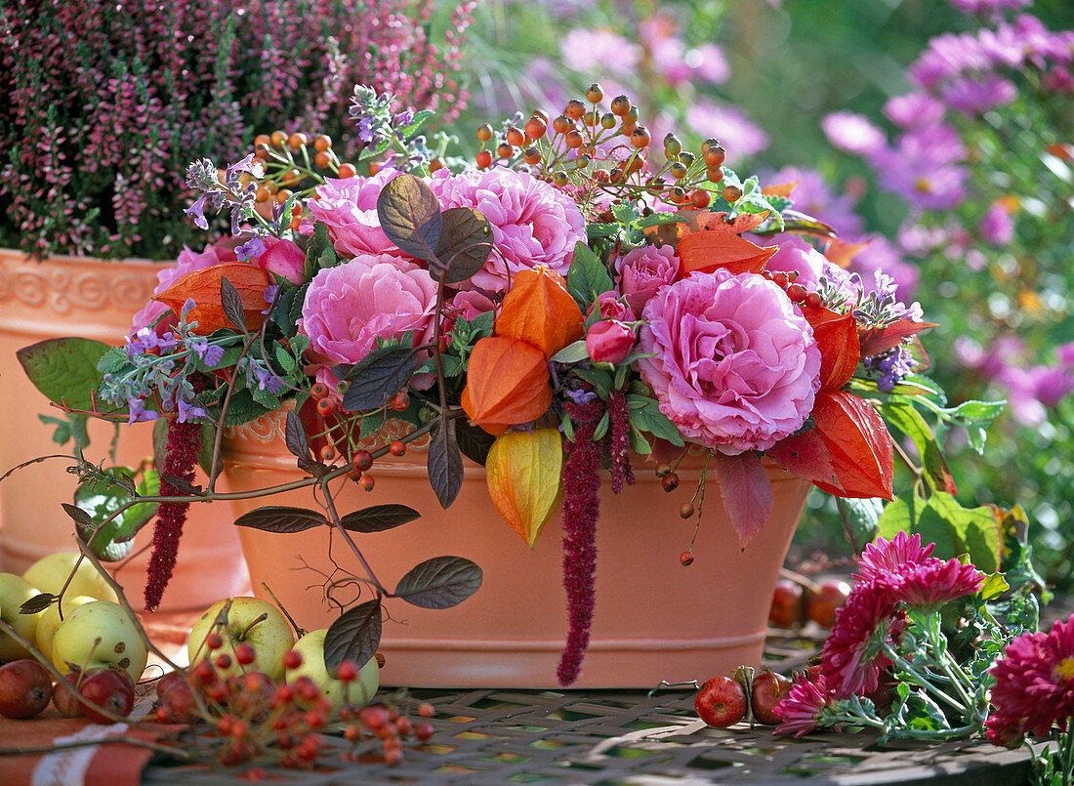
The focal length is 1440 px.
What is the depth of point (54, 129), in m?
0.819
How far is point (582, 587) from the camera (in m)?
0.666
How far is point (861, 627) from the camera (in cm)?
67.5
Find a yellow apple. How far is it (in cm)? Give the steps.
Position in the image: (245, 631)
Edges: (191, 631), (293, 640)
Span in the image = sqrt((293 - 191)^2 + (640 - 631)^2) = 102 px
Actual span ≈ 5.1 cm
Distance = focal length * actual span / span in the image = 1440 * 5.1 / 102 = 72.0 cm
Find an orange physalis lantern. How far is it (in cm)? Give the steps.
Position in the image: (505, 384)
Edges: (491, 433), (518, 341)
Span in the image = sqrt((518 - 491)^2 + (433 - 341)^2) = 96 px
Actual span ≈ 4.4 cm
Distance = focal length * actual span / span in the image = 1440 * 4.4 / 96 = 66.0 cm
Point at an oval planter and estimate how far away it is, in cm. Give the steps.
Position in the image: (525, 580)
Edges: (242, 541), (770, 601)
Span in the image = sqrt((770 - 242)^2 + (601 - 541)^2) = 531 px
Actual span ≈ 27.7 cm
Distance = focal length * actual span / span in the image = 1440 * 27.7 / 531 = 75.1 cm
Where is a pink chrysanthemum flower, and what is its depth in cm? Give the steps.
Position in the image: (861, 638)
Edges: (839, 697), (885, 577)
Span in the image = sqrt((885 - 839)^2 + (697 - 577)^2) = 129 px
Actual span ≈ 6.1 cm
Distance = focal length * actual span / span in the image = 1440 * 6.1 / 129 = 68.1 cm
